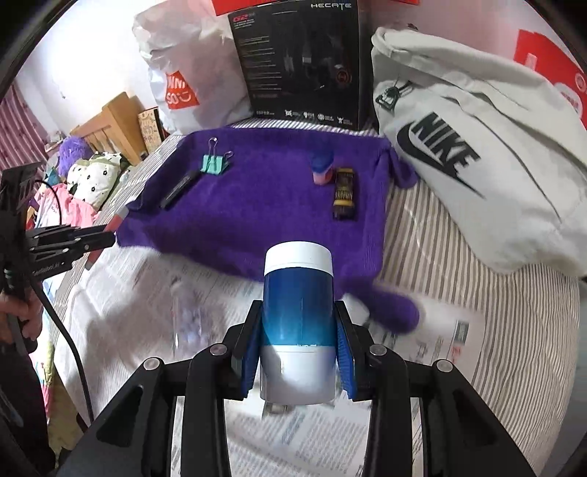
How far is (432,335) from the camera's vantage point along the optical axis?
16.4cm

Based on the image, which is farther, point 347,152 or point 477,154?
point 347,152

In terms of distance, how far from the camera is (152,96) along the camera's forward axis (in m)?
0.552

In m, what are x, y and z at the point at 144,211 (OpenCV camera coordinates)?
(-0.228, -0.057, 0.274)

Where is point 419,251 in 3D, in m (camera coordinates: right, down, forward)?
(0.128, 0.002, 0.216)

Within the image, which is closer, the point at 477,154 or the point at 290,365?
the point at 290,365

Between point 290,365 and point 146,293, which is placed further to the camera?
point 146,293

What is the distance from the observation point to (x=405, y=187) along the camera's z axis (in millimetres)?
259

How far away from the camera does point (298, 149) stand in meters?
0.301

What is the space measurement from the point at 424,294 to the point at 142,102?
1.045 m

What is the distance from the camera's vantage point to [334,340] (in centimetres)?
9.6

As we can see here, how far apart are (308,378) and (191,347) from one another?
0.161m

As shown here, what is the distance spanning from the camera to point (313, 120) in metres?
0.351

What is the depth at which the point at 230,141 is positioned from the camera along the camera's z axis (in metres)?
0.327

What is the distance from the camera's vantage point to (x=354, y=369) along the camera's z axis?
0.227 ft

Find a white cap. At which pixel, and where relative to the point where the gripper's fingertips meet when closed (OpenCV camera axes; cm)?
(298, 258), offset (-0.1, -3.3, -2.7)

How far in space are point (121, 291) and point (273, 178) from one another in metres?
0.260

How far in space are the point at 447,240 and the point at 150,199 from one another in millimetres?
404
